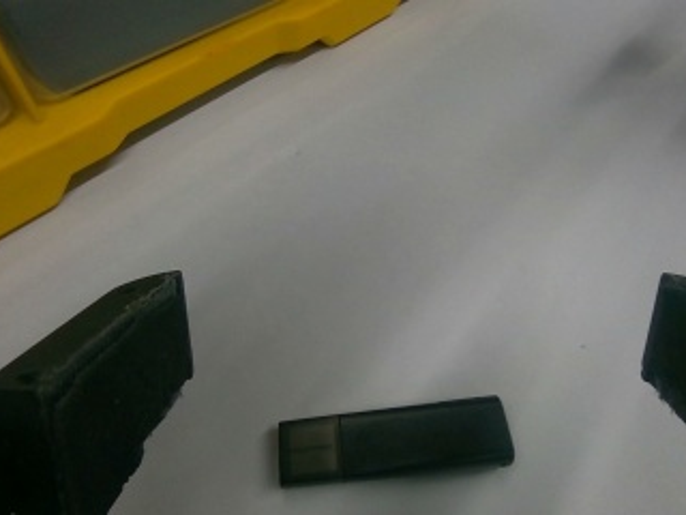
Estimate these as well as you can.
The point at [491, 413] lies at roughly 124 mm from the camera.
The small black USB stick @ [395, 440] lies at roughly 120 mm from the camera.
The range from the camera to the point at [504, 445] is 119 mm.
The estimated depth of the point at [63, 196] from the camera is 169 mm.
